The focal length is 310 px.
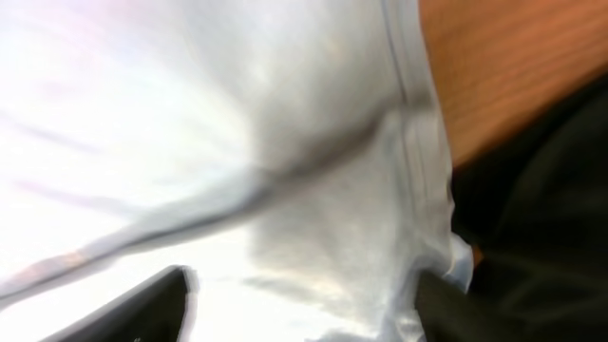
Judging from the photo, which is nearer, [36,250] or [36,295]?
[36,250]

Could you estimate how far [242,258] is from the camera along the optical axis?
189 mm

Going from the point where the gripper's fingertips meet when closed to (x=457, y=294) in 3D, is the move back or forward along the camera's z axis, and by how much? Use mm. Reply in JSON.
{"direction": "back", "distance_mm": 22}

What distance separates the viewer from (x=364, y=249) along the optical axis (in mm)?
175

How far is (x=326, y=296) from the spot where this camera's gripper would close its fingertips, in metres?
0.11

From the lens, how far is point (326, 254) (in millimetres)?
180

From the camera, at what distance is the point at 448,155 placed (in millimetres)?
146

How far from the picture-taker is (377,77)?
136 mm

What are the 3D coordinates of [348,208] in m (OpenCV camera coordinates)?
(0.025, 0.021, 0.165)

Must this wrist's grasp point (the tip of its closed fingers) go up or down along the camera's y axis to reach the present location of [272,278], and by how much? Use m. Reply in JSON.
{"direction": "down", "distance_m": 0.034}

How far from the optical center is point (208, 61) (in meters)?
0.14

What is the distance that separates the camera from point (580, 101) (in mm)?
128

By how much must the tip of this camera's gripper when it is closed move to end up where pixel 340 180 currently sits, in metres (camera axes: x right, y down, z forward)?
(0.020, -0.030, 0.064)

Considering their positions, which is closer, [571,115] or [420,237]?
[571,115]

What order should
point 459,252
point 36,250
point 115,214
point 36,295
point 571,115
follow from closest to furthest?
point 571,115, point 459,252, point 115,214, point 36,250, point 36,295

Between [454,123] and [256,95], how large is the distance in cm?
9.2

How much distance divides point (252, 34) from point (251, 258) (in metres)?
0.13

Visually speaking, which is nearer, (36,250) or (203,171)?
(203,171)

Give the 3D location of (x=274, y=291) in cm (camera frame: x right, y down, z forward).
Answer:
(-1.7, 7.8, 19.7)

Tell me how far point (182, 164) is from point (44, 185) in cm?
9.5

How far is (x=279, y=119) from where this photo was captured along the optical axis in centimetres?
15.0

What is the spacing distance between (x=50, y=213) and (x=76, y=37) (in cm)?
11.6

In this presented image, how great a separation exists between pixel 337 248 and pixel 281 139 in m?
0.07

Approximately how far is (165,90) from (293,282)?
132 mm

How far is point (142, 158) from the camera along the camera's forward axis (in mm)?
169

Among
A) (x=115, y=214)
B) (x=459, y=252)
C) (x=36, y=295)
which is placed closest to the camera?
(x=459, y=252)

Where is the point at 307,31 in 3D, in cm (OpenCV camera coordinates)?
(0.3, -5.9, 13.2)
